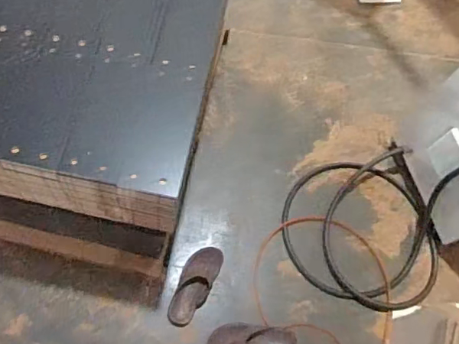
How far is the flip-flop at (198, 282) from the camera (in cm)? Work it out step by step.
Edges: (213, 246), (175, 326)
True size ≈ 27.3 cm
Size in the image = √((213 - 175)² + (326 - 246)²) = 89 px
Focal length ≈ 480 px
Distance from the camera = focal length × true size / size in the image = 480 × 27.3 / 89 = 147.2 cm
